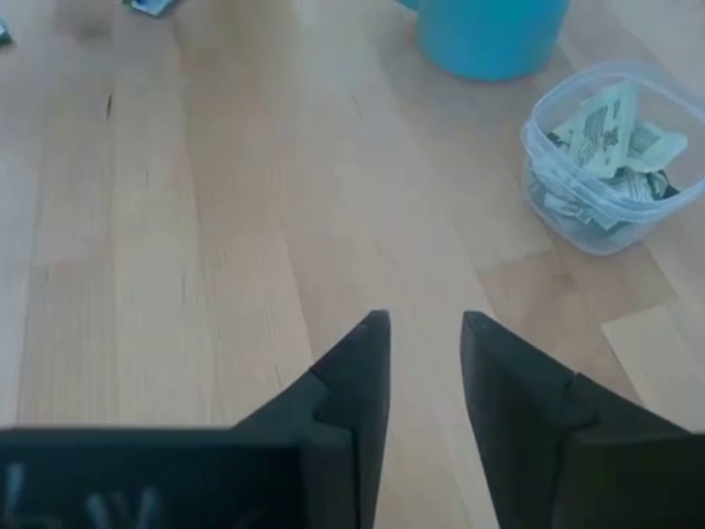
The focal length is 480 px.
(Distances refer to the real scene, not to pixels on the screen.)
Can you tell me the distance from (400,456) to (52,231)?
0.233 meters

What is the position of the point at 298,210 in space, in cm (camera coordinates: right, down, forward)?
(-3.1, -3.1, 27.9)

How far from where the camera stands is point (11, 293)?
0.264 m

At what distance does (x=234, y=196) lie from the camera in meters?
0.289

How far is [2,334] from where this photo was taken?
0.827 ft

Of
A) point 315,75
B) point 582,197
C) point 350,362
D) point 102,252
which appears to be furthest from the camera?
point 315,75

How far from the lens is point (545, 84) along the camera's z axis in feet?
1.047

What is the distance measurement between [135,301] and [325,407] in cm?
22.2

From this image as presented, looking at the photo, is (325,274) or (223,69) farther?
(223,69)

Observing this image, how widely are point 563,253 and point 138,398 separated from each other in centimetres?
22.6

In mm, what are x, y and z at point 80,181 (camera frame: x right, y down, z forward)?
(-168, -51, 304)

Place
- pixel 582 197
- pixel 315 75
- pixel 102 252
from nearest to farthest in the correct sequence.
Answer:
pixel 582 197
pixel 102 252
pixel 315 75

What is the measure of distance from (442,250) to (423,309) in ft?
0.122

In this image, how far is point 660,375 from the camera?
0.702 feet

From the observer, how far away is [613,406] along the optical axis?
0.205ft

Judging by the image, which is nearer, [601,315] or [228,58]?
[601,315]

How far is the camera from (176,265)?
0.266 metres

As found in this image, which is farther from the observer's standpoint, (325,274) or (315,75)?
(315,75)

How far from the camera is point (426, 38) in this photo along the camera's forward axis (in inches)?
12.88

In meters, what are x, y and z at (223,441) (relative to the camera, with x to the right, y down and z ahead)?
(-0.010, 0.013, 0.037)

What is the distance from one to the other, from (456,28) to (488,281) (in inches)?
6.56

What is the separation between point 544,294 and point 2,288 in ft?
0.947

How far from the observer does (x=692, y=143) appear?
28.3 cm
